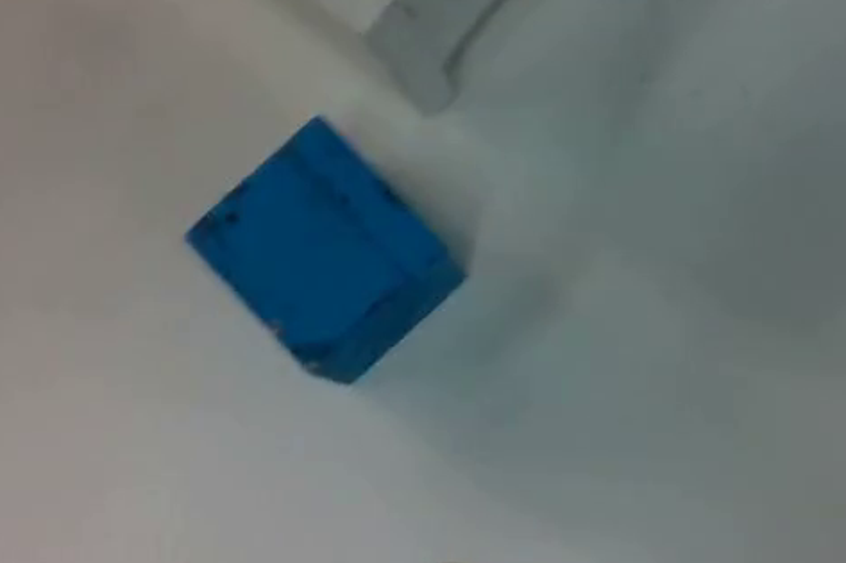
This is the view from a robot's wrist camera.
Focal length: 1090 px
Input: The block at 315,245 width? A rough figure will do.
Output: 6 cm
